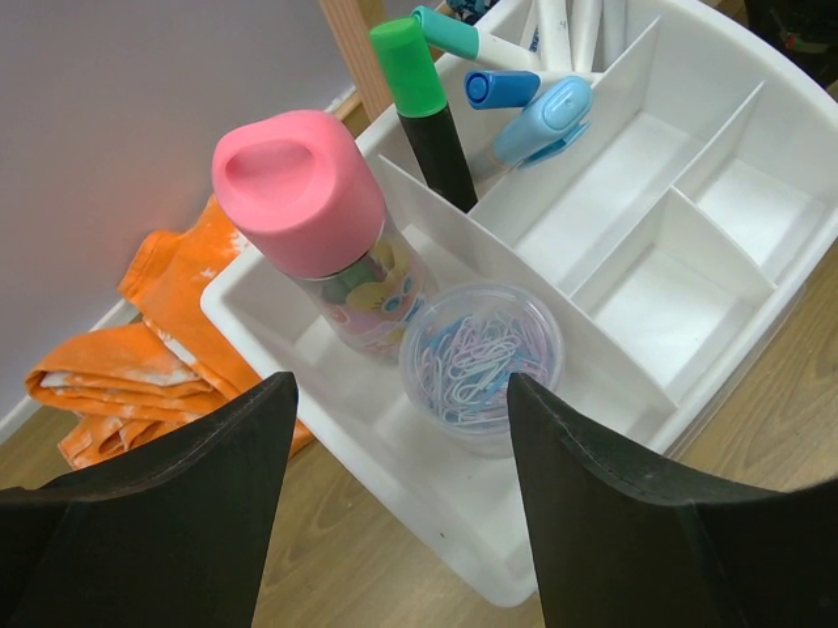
Question: Tell me whether the orange cloth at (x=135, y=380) is left or right of the end effector.
Answer: left

Question: Determine the left-right offset of the pink-capped jar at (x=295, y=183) from the fingertips. Use inches.
Answer: 1.1 in left

Question: How far ahead along the tool axis is the orange cloth from the TCP, in inches?
Answer: 6.2 in

Question: If the end effector travels 3 in straight along where it's pointed, does it stop short of the pink-capped jar?
Answer: nope

